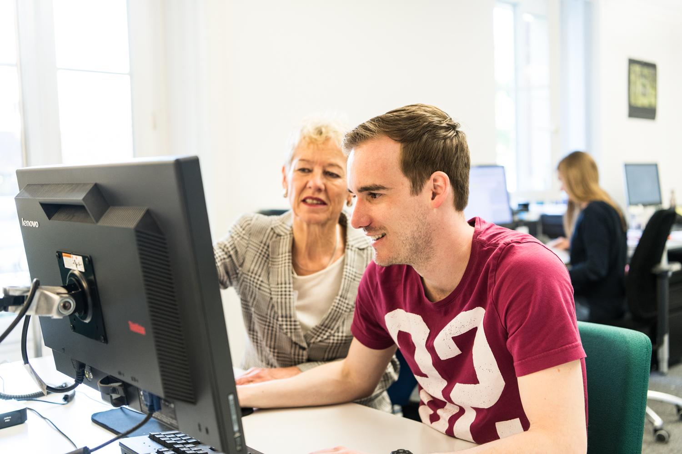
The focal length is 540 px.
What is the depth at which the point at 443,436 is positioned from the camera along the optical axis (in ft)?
3.46

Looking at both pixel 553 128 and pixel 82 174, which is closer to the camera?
pixel 82 174

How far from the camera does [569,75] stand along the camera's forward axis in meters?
5.40

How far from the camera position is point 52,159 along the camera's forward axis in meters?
2.43

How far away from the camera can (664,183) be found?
233 inches

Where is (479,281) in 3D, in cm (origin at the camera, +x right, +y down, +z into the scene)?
(26, 10, 101)

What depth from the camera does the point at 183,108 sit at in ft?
8.93

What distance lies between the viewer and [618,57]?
5379 mm

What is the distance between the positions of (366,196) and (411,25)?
9.26 feet

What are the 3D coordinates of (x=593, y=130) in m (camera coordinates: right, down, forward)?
(2.45, -0.94, 5.28)

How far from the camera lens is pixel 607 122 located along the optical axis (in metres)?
5.28

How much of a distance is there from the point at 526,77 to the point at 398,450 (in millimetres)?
4415

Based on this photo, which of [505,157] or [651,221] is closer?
[651,221]

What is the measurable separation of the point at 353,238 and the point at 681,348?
288 cm

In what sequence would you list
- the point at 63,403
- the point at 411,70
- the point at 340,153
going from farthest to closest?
the point at 411,70, the point at 340,153, the point at 63,403

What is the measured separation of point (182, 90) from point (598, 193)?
2346 millimetres

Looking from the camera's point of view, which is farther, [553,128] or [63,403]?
[553,128]

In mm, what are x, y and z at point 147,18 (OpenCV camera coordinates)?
(-948, -1024, 2666)

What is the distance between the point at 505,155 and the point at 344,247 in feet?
11.3

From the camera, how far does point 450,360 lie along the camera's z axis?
108cm

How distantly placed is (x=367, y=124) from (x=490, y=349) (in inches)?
19.5

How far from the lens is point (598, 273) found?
2875 millimetres

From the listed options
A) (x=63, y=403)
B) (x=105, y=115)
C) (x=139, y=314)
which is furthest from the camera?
(x=105, y=115)
